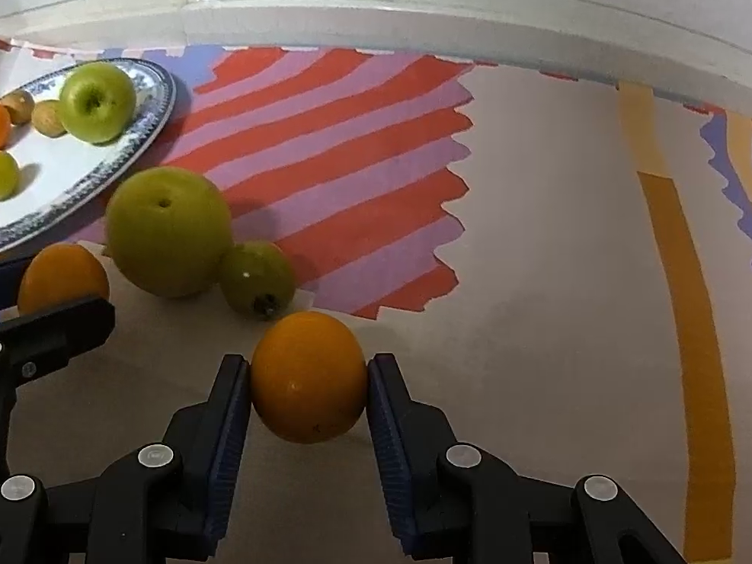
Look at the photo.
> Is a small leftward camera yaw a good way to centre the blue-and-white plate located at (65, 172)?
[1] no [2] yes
[2] yes
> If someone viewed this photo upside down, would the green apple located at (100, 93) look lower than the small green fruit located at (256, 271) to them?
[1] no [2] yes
[2] yes
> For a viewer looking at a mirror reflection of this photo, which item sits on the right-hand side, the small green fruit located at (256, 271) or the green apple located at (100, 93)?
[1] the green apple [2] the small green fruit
[1] the green apple
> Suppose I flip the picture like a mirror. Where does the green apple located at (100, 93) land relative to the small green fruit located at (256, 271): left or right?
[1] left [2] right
[2] right
